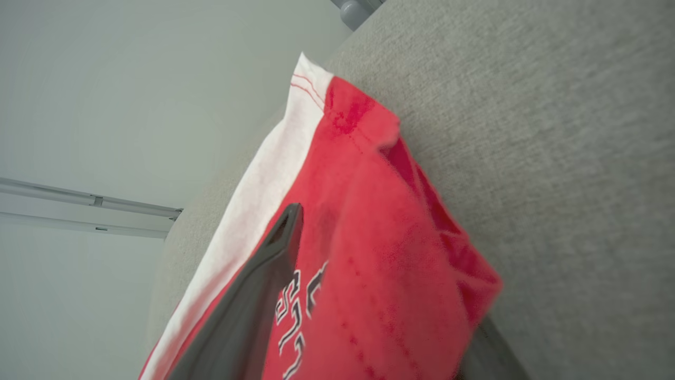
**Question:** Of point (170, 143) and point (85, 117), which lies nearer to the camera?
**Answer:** point (85, 117)

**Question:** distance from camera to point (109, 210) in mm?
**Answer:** 922

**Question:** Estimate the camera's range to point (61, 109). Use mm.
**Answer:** 574

